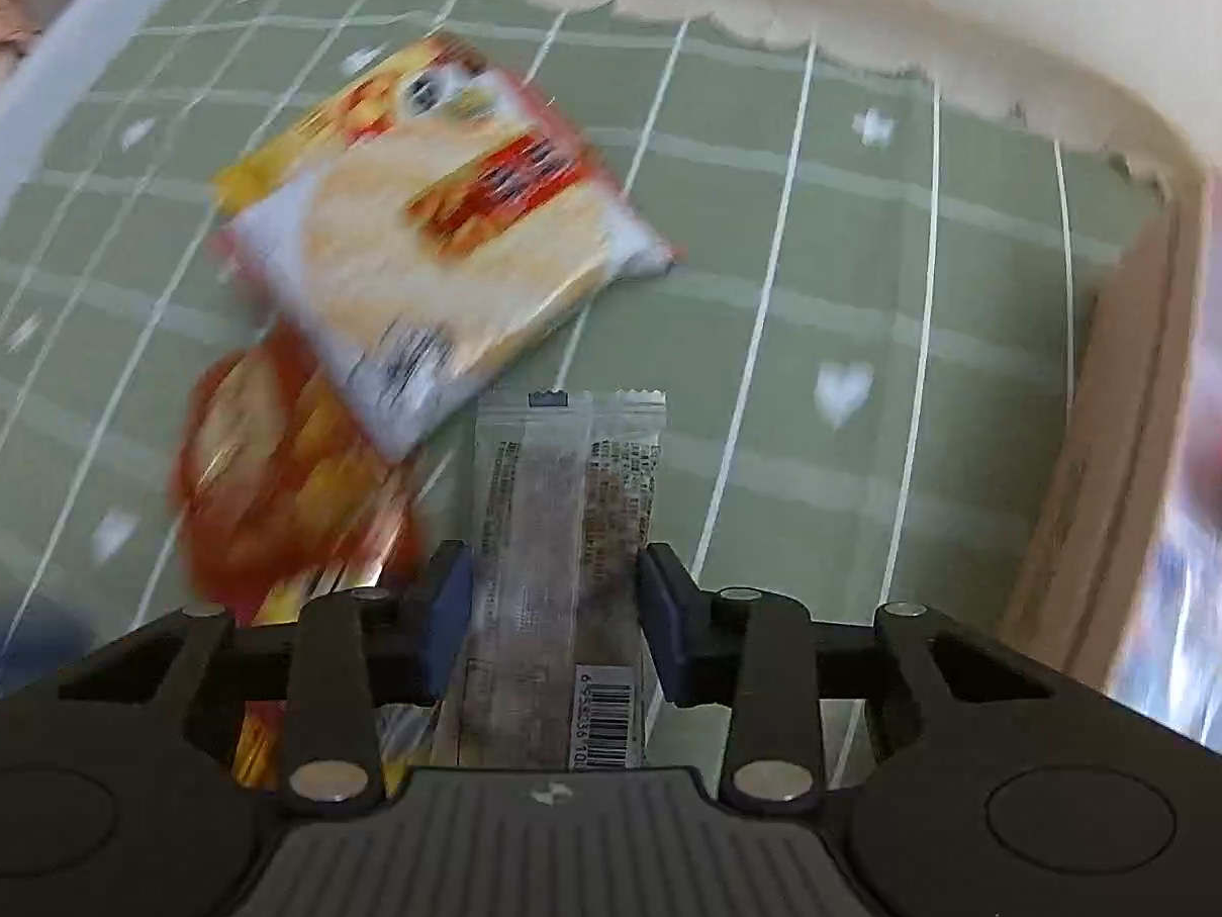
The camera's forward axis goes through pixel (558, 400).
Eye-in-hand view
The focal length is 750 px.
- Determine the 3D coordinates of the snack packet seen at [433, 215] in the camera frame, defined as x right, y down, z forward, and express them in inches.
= -1.3, -1.8, 8.0
